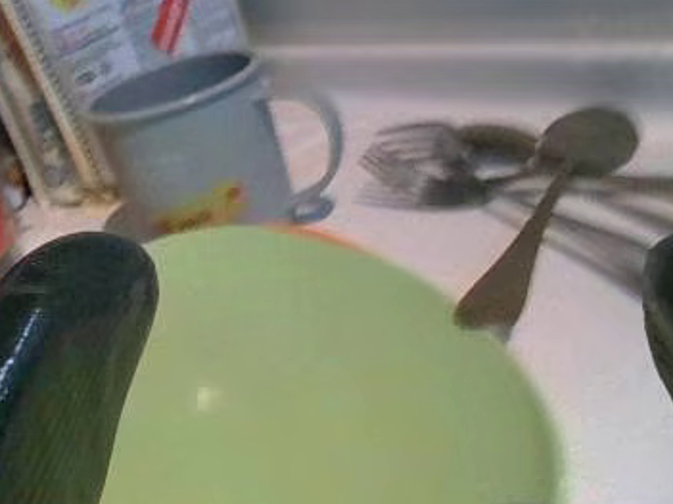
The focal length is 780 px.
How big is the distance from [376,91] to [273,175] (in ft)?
0.498

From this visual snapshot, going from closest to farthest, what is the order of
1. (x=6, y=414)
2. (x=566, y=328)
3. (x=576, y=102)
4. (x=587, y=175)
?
(x=6, y=414) → (x=566, y=328) → (x=587, y=175) → (x=576, y=102)

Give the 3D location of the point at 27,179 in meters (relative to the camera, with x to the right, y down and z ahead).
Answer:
(-0.199, -0.047, 0.492)

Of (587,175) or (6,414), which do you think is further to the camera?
(587,175)

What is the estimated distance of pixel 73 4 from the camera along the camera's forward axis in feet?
1.325

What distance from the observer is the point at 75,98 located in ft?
1.368

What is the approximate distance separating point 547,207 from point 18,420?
0.913 feet

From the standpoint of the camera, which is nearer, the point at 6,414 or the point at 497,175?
the point at 6,414

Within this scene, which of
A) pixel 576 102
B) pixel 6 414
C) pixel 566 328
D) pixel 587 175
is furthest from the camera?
pixel 576 102

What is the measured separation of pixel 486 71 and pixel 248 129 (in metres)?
0.154

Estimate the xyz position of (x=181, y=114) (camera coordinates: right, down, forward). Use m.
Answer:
(-0.065, -0.058, 0.319)

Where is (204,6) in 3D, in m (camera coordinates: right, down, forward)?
(-0.082, -0.152, 0.469)

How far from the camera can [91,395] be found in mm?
80

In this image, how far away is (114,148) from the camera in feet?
1.104

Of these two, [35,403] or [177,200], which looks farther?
[177,200]

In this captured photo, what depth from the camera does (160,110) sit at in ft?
1.036

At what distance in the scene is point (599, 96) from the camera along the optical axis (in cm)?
38.4

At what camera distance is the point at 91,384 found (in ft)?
0.261

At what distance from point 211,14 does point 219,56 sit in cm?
11.1

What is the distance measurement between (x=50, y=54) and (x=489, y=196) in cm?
24.4

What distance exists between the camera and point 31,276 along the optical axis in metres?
0.080

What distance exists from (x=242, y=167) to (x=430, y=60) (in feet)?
0.525

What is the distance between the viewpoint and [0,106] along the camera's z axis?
0.452 metres
